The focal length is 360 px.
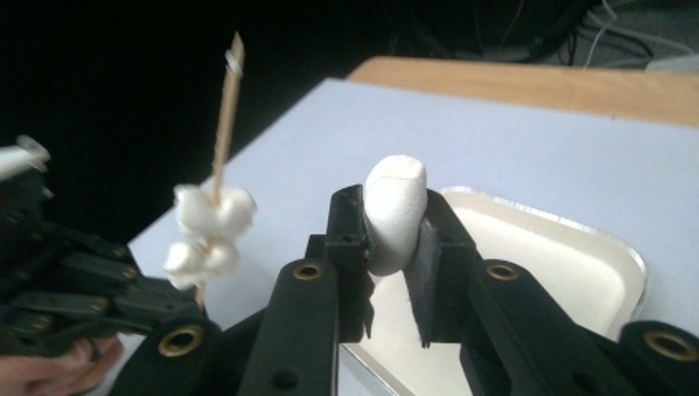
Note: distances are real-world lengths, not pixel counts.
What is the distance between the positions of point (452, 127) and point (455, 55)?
1.25 m

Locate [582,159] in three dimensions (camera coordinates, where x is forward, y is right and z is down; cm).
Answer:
(27.8, 18.3, -3.0)

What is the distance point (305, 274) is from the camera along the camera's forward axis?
0.07 metres

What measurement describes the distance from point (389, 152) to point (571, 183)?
17.1 cm

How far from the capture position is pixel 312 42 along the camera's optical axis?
1048mm

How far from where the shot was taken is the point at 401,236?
89 mm

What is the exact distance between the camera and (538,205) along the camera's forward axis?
266mm

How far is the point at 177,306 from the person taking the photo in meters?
0.17

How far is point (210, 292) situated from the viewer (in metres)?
0.34

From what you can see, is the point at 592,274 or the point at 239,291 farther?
the point at 239,291

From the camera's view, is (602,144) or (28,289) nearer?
(28,289)

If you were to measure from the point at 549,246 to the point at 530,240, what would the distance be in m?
0.01

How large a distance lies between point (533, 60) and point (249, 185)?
1.39 metres

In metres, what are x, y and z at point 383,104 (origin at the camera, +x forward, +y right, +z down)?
(0.452, 0.043, -0.117)

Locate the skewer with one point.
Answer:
(225, 106)

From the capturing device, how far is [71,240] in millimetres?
198

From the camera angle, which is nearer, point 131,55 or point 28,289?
point 28,289

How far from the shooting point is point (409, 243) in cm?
9.1
